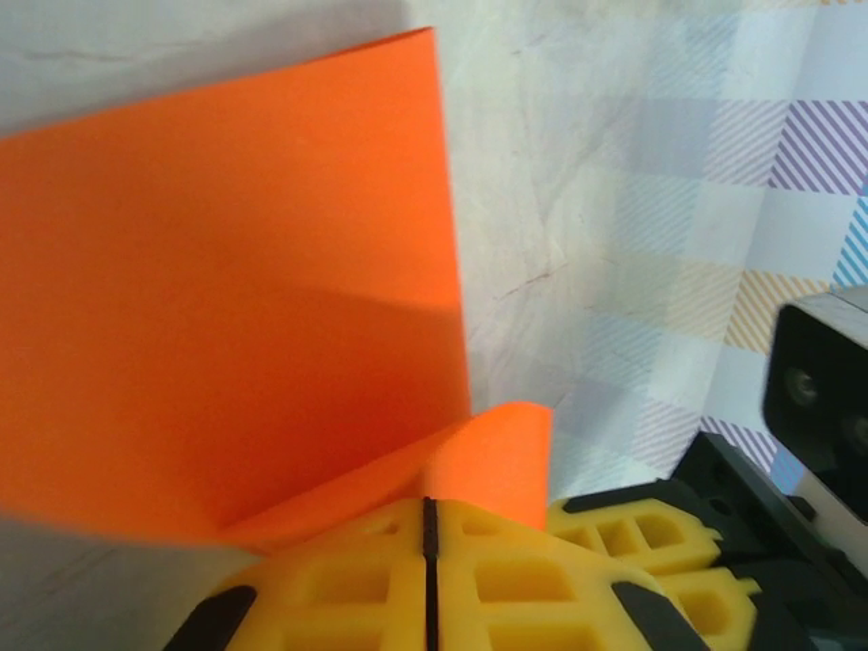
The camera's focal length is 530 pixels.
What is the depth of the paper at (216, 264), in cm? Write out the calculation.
True size ≈ 5.9 cm
Endpoints: (199, 89), (245, 545)
Size in pixels = √((245 − 199)² + (545 − 89)²) = 458 px
Distance = focal length × true size / size in pixels = 530 × 5.9 / 458 = 6.8 cm
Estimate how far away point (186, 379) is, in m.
0.062
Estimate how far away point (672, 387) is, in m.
0.357
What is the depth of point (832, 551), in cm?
13.7
